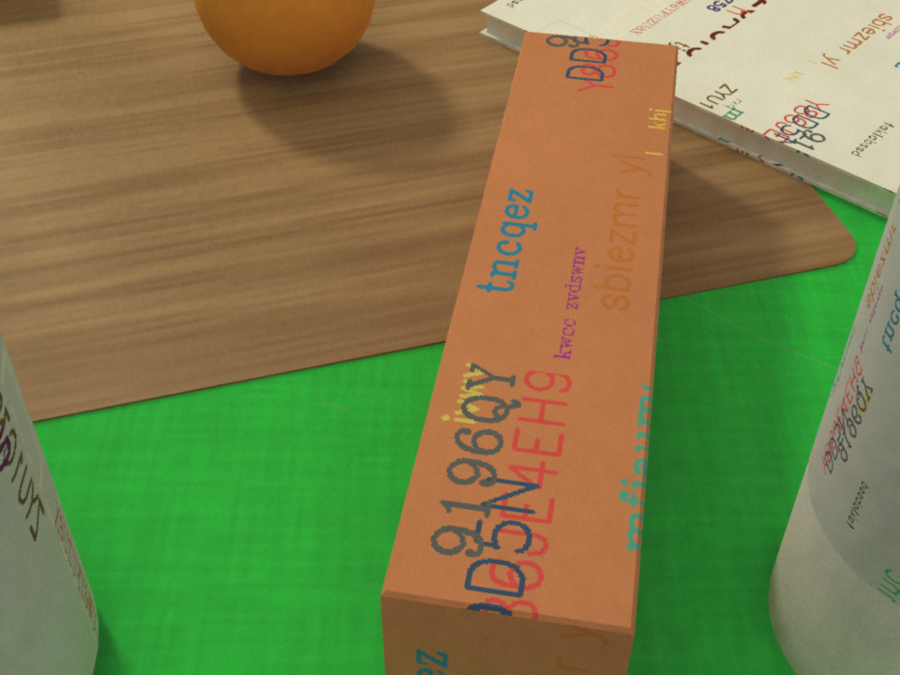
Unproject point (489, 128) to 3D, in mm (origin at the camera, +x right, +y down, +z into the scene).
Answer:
(13, -66, 382)

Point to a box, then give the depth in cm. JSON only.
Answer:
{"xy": [545, 382], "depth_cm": 24.8}

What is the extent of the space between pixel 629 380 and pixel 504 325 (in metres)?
0.030

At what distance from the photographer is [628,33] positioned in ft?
1.334

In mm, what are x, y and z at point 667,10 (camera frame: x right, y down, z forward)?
(76, -114, 418)

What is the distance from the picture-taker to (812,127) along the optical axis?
367 mm

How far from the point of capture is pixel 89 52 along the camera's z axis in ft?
1.356

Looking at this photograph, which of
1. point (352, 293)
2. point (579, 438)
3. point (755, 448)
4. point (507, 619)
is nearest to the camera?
point (507, 619)

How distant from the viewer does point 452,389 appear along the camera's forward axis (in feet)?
0.809

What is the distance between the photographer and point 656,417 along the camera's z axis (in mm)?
294

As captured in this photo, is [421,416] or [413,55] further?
[413,55]

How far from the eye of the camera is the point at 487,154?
0.372 m

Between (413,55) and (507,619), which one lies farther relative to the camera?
(413,55)

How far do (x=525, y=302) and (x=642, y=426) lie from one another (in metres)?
0.043

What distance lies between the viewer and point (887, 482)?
19.7 centimetres

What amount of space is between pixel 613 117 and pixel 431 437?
0.122 metres

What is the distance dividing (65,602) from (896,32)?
0.329 meters

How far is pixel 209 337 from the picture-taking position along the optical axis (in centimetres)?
31.3
